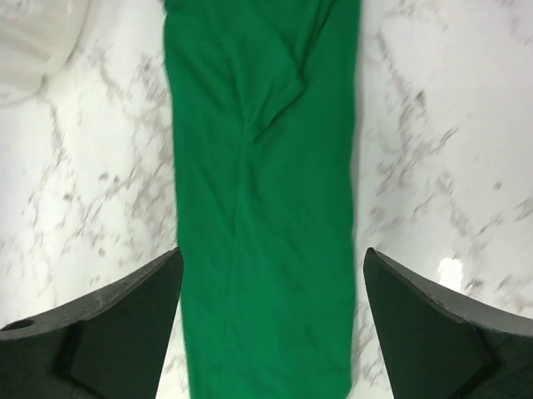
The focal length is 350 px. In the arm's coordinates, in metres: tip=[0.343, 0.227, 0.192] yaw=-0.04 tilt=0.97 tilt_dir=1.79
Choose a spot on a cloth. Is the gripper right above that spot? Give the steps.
Cloth: pixel (261, 69)
Where the gripper would land: (340, 244)
Offset right in the picture ≈ -0.071 m
Offset up in the picture ≈ 0.169 m
Picture right, in the arm's axes = (cos(yaw), sin(yaw)) = (cos(-0.04), sin(-0.04)) = (0.999, -0.040)
Picture up, in the arm's axes = (-sin(yaw), cos(yaw)) = (0.040, 0.999)
Move = offset right × picture right + offset up × picture up = -0.071 × (0.999, -0.040) + 0.169 × (0.040, 0.999) = (-0.064, 0.172) m
New position = tip + move = (0.343, 0.227) + (-0.064, 0.172) = (0.279, 0.399) m
Distance to move = √((-0.064)² + 0.172²) = 0.184 m
Lined up (within 0.02 m)? 0.184 ≥ 0.02, so no
